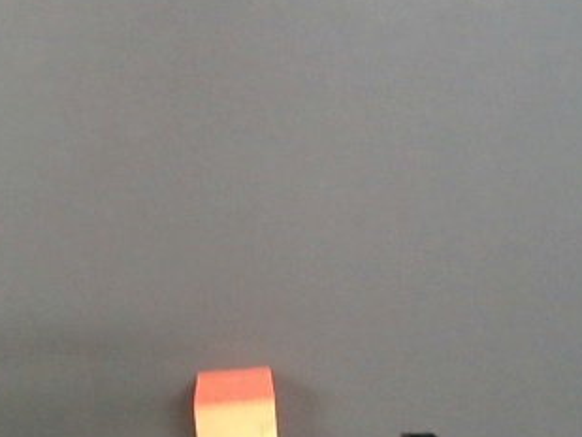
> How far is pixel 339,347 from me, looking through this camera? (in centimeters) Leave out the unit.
59.4
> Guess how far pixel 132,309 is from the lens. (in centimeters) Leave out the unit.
57.3
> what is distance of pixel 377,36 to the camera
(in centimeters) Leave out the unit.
54.9
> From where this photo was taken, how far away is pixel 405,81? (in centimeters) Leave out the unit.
55.8
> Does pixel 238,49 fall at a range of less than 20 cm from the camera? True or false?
False
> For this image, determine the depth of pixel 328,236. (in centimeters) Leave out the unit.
57.5
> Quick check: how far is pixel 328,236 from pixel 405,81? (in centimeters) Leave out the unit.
13.1
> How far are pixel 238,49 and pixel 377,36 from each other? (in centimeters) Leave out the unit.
10.4
